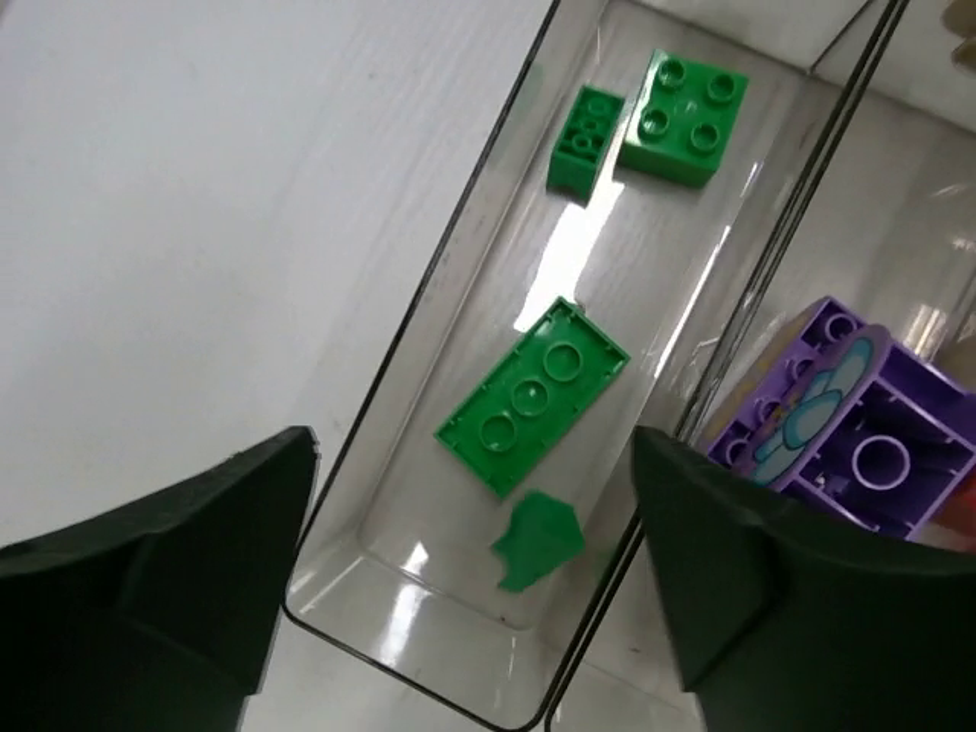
Suppose the small dark green lego at pixel (682,121) is slid to the right in the camera's view while the gripper stays still. Relative to the gripper, is the small dark green lego at pixel (682,121) moving toward it or away from it?
Away from it.
If the arm reached for the image centre instead of the small dark green lego at pixel (682,121), which way would it be off from the small dark green lego at pixel (682,121), left or right?
Left.
